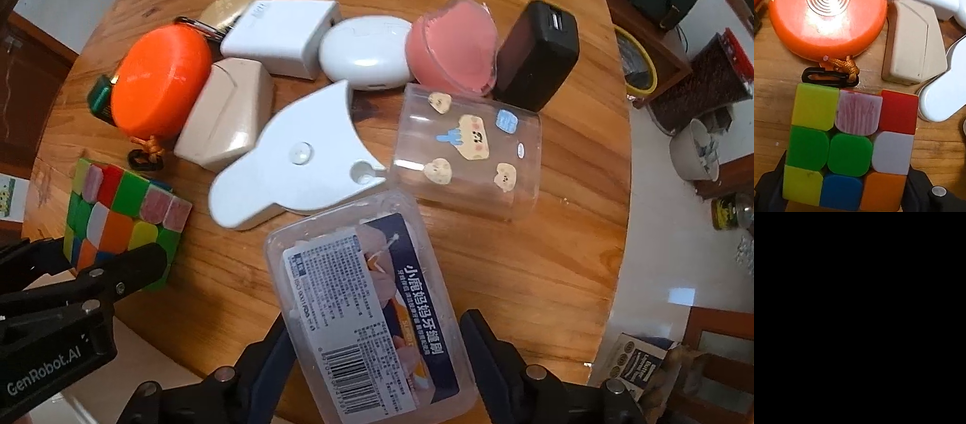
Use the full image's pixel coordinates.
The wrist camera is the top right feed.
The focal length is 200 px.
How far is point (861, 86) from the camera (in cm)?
14.2
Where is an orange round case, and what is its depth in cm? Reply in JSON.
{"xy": [828, 6], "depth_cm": 10.1}
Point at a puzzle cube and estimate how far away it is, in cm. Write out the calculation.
Position in the image: (849, 148)
Endpoints: (789, 139), (910, 156)
Size in the image = √((910 − 789)² + (156 − 139)²) = 122 px
Real size ≈ 5.0 cm
Depth = focal length × real size ÷ size in the image = 200 × 5.0 ÷ 122 = 8.2 cm
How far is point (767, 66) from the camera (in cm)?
14.0
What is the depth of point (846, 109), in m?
0.079
